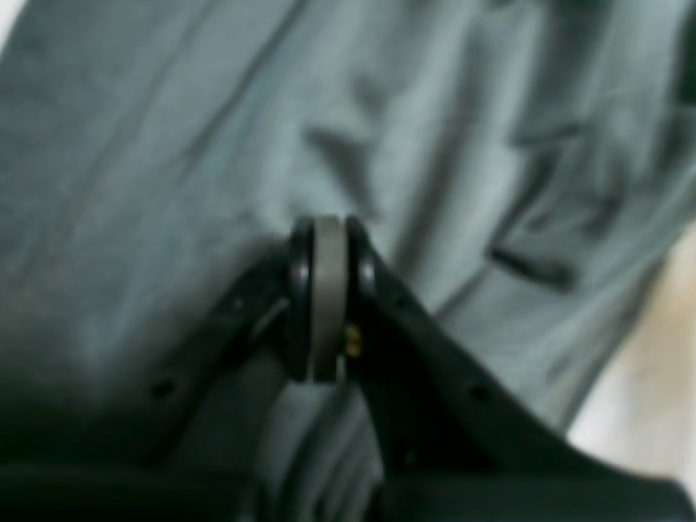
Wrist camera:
additional distance the spot at (676, 444) beyond the spot at (269, 237)	119 mm
farther target (the spot at (669, 387), the spot at (467, 383))	The spot at (669, 387)
the spot at (238, 329) z distance from camera	75 mm
